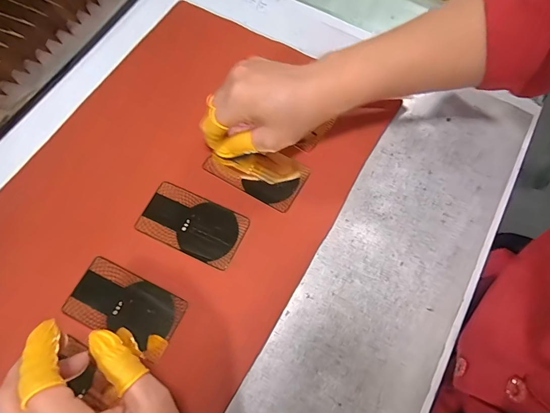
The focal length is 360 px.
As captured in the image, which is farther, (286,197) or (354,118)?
(354,118)

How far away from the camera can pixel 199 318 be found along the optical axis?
10.57 inches

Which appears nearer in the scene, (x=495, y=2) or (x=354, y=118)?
(x=495, y=2)

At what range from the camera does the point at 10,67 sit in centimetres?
30.7

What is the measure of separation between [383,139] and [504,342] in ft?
0.635

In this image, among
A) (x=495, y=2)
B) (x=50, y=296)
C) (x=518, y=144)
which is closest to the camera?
(x=495, y=2)

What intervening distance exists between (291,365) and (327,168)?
0.536 feet

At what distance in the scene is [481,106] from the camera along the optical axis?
354 millimetres

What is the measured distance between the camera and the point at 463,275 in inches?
11.57

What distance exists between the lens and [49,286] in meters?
0.308

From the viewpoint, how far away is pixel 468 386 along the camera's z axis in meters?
0.217

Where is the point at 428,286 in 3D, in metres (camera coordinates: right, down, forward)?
(0.124, 0.064, 0.290)

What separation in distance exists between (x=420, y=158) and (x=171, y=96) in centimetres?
26.4

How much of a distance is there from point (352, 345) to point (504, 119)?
10.26 inches

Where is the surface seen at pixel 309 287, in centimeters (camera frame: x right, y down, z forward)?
(2.8, 6.5, 28.9)

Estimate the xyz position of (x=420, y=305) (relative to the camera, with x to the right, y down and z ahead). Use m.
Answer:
(0.115, 0.078, 0.285)

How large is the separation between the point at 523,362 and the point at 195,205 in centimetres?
24.6

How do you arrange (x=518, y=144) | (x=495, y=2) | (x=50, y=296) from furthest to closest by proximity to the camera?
1. (x=518, y=144)
2. (x=50, y=296)
3. (x=495, y=2)

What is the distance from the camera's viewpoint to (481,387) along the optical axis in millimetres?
209

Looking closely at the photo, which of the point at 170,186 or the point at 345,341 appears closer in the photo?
the point at 345,341

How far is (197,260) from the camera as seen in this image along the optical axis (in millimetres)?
288

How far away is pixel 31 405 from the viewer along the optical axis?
17.8 centimetres

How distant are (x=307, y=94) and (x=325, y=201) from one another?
0.090m
